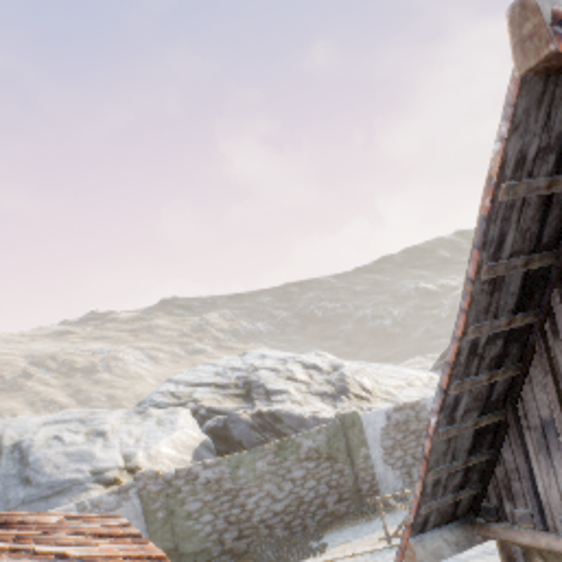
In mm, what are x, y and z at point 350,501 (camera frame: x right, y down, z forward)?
(2311, 7032, 21630)

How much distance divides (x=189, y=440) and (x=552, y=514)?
20.5 m

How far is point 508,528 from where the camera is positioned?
502 centimetres

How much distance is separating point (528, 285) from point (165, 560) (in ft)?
17.3

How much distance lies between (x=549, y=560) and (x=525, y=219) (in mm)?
2934

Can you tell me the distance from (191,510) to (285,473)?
2.93 m

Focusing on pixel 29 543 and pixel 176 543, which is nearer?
pixel 29 543

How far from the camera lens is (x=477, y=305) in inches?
160

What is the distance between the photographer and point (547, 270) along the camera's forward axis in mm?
4139

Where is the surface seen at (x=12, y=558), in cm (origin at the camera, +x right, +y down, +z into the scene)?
(-261, 281, 737)

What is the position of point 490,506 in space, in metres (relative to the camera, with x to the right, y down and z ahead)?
(1.67, 1.79, 5.23)

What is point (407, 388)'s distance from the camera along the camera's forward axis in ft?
117

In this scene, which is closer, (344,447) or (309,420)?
(344,447)

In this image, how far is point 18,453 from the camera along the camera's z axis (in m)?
23.3

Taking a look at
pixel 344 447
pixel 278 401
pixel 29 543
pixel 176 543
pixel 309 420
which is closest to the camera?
pixel 29 543

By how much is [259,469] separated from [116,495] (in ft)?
13.2

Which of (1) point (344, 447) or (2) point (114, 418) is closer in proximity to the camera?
(1) point (344, 447)

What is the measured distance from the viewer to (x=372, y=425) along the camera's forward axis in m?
22.4

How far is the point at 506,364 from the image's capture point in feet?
14.8

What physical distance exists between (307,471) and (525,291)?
1827 centimetres

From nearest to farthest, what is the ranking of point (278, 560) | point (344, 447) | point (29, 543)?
point (29, 543) < point (278, 560) < point (344, 447)

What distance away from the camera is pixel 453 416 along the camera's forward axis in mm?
4621

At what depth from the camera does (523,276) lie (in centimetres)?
408
